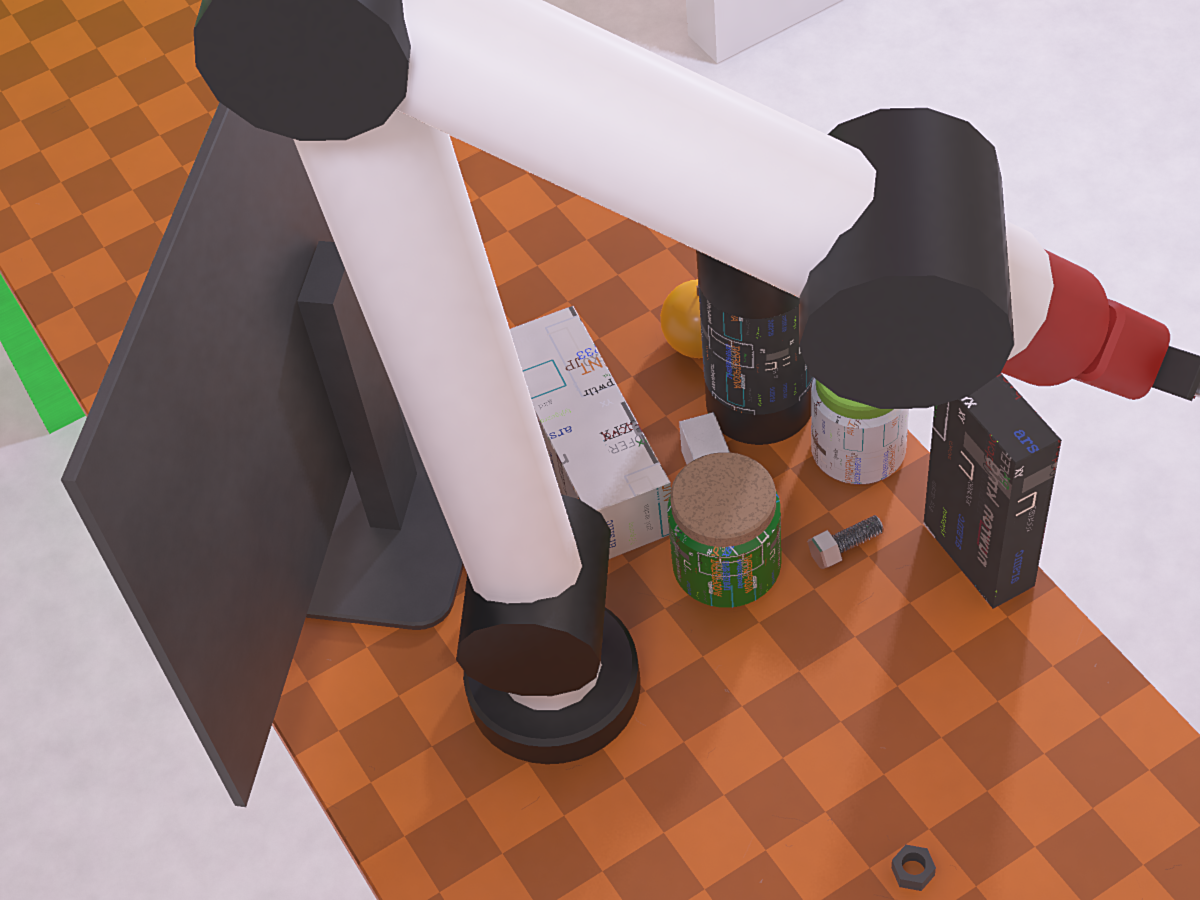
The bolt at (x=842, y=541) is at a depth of one hundred forty-four centimetres.
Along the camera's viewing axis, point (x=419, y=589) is one hundred forty-five centimetres out.
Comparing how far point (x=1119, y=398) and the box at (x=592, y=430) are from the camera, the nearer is the box at (x=592, y=430).
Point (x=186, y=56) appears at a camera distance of one hundred eighty-six centimetres.
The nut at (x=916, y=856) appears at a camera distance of one hundred twenty-nine centimetres.
